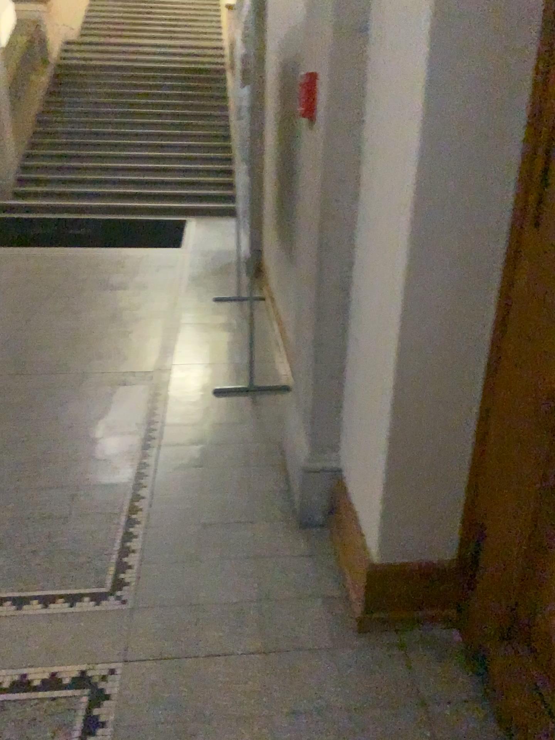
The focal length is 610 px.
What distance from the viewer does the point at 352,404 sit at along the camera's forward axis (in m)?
2.05

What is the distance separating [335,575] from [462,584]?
431 mm

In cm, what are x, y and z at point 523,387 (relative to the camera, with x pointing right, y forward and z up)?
(56, 139, -6)

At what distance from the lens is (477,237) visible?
4.77 feet

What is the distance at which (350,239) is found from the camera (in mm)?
1945

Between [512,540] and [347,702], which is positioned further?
[347,702]

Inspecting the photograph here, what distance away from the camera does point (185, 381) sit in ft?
11.5

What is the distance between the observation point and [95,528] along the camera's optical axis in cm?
225

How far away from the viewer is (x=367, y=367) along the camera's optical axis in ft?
6.05

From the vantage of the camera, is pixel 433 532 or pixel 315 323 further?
pixel 315 323

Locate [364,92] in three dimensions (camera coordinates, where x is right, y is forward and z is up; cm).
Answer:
(25, 173, 76)

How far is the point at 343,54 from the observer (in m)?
1.73

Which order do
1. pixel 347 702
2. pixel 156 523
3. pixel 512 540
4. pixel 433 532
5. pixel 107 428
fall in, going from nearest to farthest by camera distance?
1. pixel 512 540
2. pixel 347 702
3. pixel 433 532
4. pixel 156 523
5. pixel 107 428

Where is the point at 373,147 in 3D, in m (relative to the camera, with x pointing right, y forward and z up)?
(0.27, 1.70, 0.60)

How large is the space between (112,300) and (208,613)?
3.49 meters

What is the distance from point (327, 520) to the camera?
7.45ft

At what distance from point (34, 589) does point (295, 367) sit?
1133mm

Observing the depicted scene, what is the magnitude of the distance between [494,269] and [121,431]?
202 centimetres

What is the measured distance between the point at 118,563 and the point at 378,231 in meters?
1.39

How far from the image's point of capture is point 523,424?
1.40 meters

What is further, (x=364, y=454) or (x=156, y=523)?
(x=156, y=523)

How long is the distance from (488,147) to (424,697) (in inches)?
55.2

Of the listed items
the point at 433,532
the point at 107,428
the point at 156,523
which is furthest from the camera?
the point at 107,428
